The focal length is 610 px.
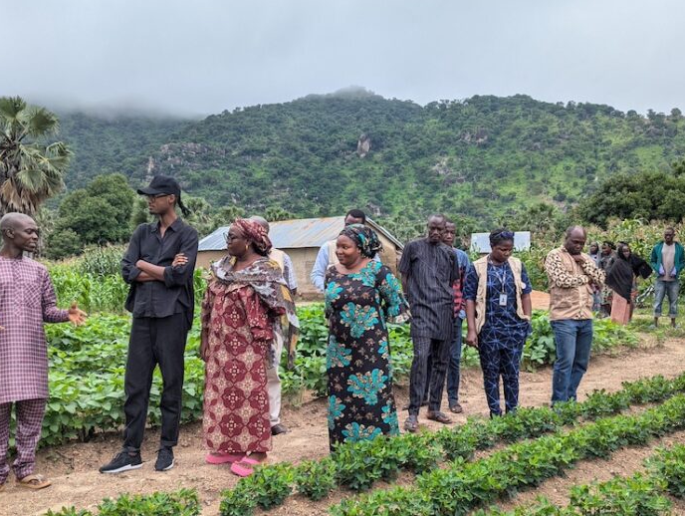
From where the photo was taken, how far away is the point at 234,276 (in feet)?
15.3

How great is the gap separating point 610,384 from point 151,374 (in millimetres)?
6051

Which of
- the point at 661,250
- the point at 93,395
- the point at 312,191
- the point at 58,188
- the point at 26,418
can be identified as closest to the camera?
the point at 26,418

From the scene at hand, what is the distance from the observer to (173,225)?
190 inches

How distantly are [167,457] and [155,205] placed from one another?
1930 millimetres

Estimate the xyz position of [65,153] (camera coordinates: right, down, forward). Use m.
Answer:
(-12.14, -4.53, 27.37)

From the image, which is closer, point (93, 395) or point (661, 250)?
point (93, 395)

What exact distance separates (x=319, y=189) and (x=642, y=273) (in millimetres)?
56558

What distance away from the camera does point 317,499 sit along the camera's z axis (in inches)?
154

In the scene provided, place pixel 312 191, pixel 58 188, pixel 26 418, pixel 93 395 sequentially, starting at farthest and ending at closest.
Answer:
1. pixel 312 191
2. pixel 58 188
3. pixel 93 395
4. pixel 26 418

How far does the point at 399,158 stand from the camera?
74993mm

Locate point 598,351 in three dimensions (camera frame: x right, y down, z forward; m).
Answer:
(4.10, 1.49, 9.58)

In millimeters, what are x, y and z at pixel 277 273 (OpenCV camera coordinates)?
(-508, 125, 4784)

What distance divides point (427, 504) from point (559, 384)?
3.10 metres

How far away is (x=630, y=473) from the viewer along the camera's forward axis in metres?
4.52

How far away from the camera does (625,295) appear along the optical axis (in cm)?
1187

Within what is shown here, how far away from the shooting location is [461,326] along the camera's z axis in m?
6.29

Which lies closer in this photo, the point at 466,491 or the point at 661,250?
the point at 466,491

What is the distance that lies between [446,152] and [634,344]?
65867 millimetres

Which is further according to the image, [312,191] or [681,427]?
[312,191]

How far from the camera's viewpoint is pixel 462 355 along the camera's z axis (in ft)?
27.9

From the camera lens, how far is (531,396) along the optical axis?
7.24m

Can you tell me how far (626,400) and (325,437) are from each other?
316cm
